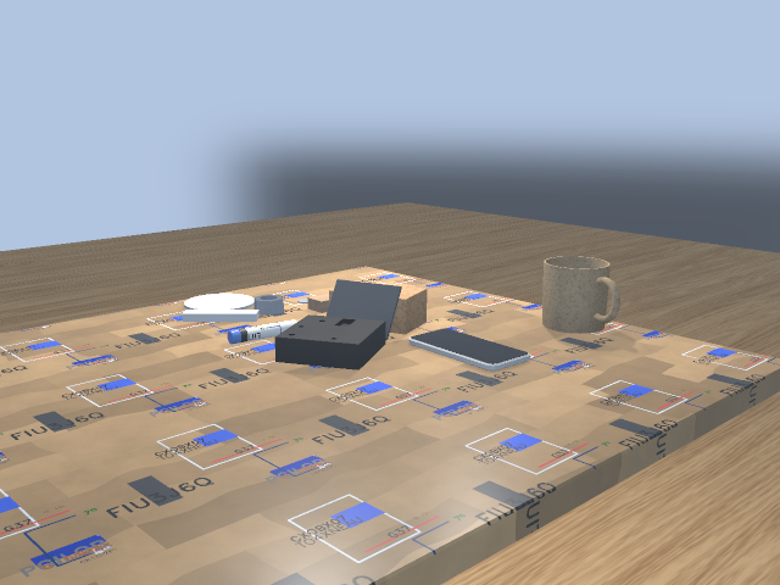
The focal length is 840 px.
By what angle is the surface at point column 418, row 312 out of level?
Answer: 90 deg
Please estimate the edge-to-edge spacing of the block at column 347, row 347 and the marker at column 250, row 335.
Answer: 0.021 metres
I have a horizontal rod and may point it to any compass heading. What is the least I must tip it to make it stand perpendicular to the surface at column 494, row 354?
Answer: 90 deg
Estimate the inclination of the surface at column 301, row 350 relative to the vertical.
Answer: 0 deg
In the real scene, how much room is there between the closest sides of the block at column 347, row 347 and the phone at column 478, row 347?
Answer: 0.029 metres
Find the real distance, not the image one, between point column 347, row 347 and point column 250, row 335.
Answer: 0.164 metres
